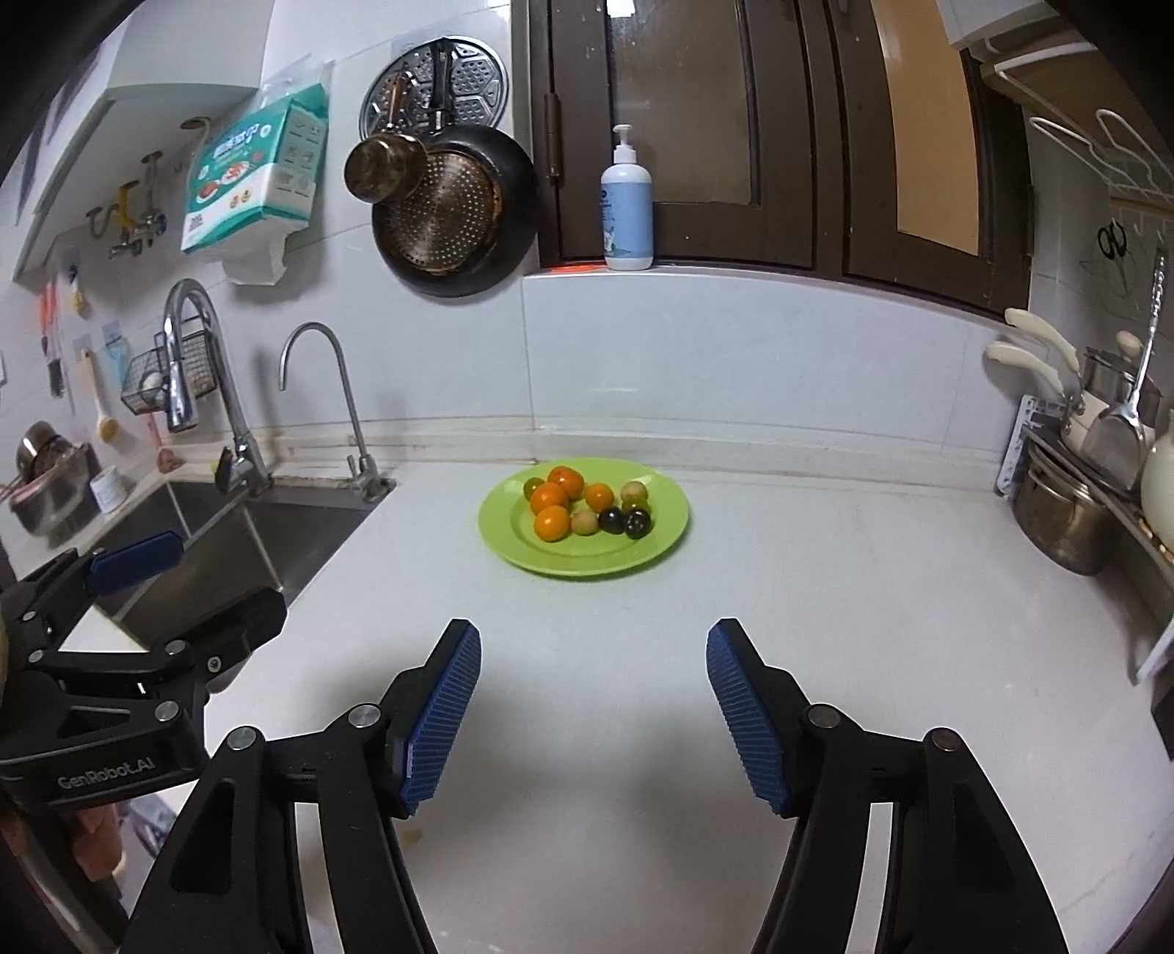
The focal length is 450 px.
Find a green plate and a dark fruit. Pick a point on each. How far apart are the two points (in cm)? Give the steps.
Green plate: at (503, 521), depth ≈ 46.9 cm
Dark fruit: at (613, 521), depth ≈ 44.9 cm
Offset in the image plane ≈ 11.4 cm
Depth offset = 46.9 - 44.9 = 2.0 cm
Distance = sqrt(offset in the image plane^2 + depth offset^2) = sqrt(11.4^2 + 2.0^2) = 11.6 cm
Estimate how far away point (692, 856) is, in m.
0.195
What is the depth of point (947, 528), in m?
0.438
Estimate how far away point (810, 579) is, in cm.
39.1
